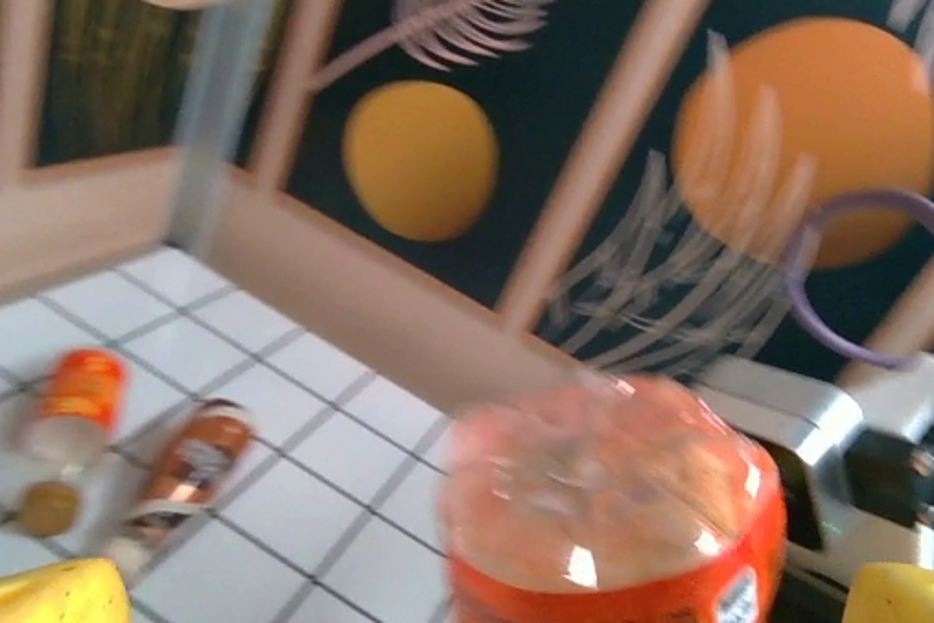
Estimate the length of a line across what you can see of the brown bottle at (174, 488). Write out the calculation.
Physical size: about 4.6 cm
Edges: (151, 473), (203, 507)
Size in the image = sqrt((203 - 151)^2 + (507 - 473)^2) = 62 px
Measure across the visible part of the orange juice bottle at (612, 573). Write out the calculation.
Physical size: about 5.5 cm
Edges: (452, 573), (780, 573)
Size in the image = 780 - 452 = 328 px
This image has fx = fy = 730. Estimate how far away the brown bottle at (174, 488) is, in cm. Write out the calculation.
Distance = focal length * physical size / size in the image = 730 * 4.6 / 62 = 54.2 cm
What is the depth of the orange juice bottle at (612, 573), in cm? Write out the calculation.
Distance = focal length * physical size / size in the image = 730 * 5.5 / 328 = 12.2 cm
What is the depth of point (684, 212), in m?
0.737
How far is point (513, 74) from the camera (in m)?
0.747
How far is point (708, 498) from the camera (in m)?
0.115
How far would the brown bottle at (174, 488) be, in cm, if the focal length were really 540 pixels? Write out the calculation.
Distance = focal length * physical size / size in the image = 540 * 4.6 / 62 = 40.1 cm
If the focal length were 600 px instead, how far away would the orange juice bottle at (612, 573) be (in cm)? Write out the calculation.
Distance = focal length * physical size / size in the image = 600 * 5.5 / 328 = 10.1 cm
